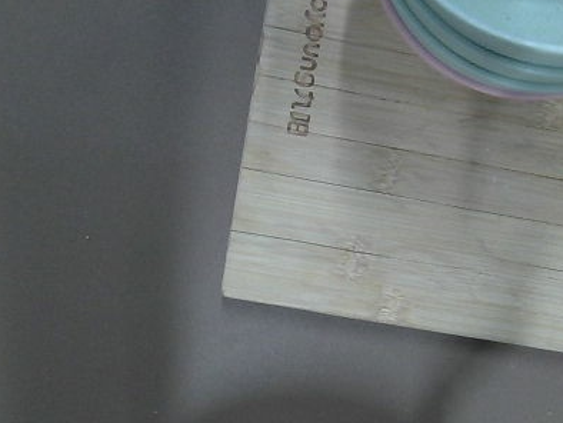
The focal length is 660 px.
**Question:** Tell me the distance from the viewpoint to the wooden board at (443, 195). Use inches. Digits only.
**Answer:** 12.6

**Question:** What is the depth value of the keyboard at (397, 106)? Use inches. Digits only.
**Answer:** not in view

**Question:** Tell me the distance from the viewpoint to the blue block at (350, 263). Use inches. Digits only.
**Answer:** not in this picture

